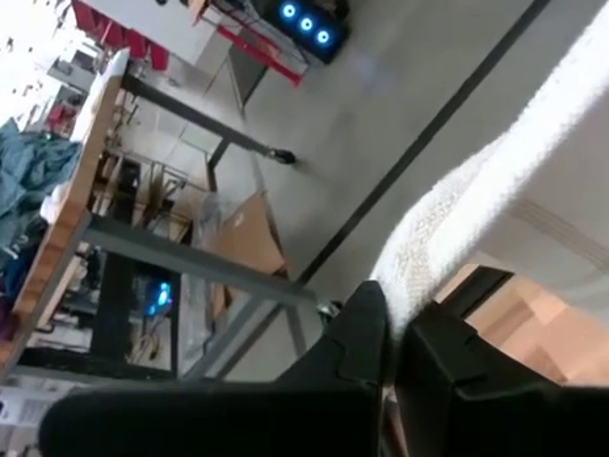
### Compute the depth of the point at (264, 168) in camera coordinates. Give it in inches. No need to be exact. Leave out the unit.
112

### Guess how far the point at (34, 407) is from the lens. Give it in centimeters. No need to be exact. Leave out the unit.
223

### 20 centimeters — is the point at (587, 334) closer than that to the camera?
No

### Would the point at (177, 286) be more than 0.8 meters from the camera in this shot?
Yes

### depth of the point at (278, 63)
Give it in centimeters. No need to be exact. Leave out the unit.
289

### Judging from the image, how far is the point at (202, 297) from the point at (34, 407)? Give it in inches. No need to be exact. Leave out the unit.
50

